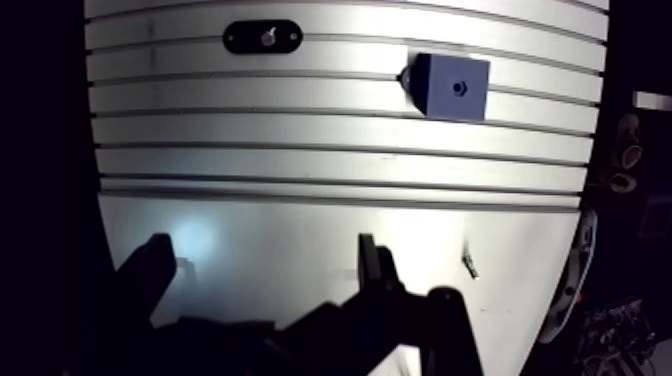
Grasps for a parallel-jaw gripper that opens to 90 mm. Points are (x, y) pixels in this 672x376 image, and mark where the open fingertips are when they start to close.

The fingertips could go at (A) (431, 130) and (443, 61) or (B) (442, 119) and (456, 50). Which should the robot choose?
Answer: B

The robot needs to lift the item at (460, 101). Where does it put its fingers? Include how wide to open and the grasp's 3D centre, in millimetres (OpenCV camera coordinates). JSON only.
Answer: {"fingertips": [[440, 119], [445, 49]], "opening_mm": 90, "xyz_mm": [137, -140, 444]}

